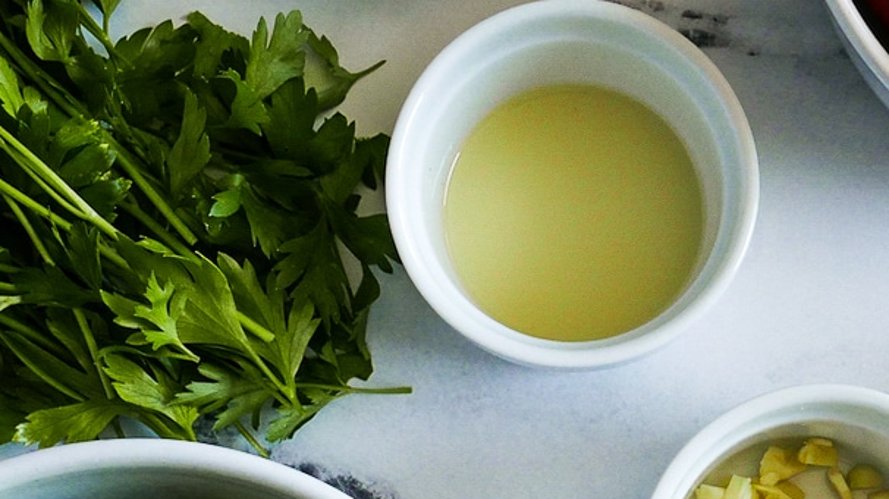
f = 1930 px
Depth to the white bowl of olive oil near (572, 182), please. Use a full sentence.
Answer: From where the picture was taken, the white bowl of olive oil near (572, 182) is about 14.8 inches away.
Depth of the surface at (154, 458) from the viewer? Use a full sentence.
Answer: Along the camera's viewing axis, the surface at (154, 458) is 12.4 inches out.
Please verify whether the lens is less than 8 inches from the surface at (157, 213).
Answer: no
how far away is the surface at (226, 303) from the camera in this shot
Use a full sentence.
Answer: The camera's distance to the surface at (226, 303) comes out to 13.3 inches.
